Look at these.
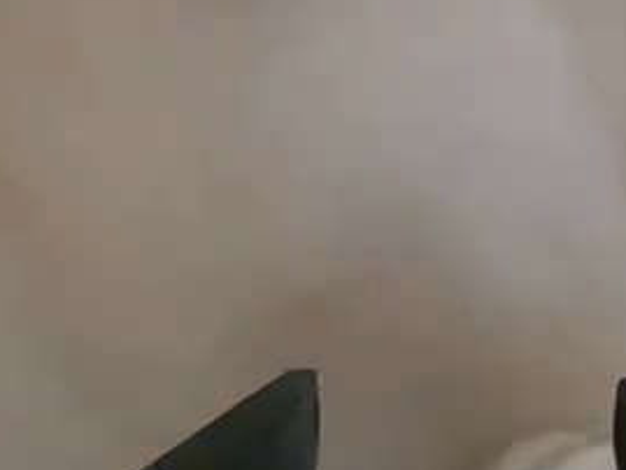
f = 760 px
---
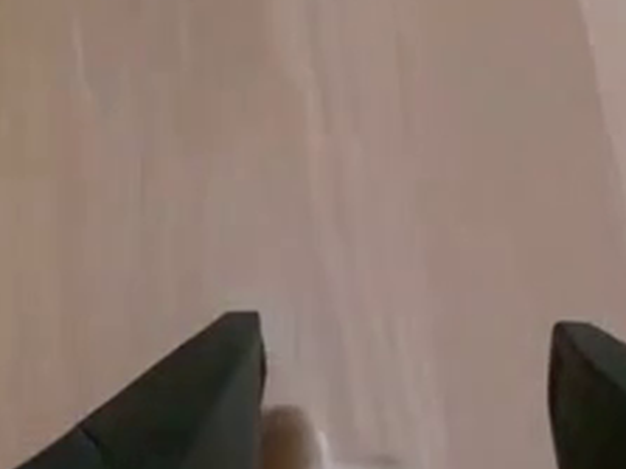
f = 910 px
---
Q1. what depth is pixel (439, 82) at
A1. 0.208 m

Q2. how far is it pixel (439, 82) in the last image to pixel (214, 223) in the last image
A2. 0.062 m

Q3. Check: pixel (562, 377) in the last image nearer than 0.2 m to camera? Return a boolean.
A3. true

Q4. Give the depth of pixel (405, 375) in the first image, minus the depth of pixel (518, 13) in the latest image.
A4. -0.036 m

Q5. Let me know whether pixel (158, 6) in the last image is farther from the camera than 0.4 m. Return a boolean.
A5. false

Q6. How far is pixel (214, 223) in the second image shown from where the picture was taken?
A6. 0.190 m

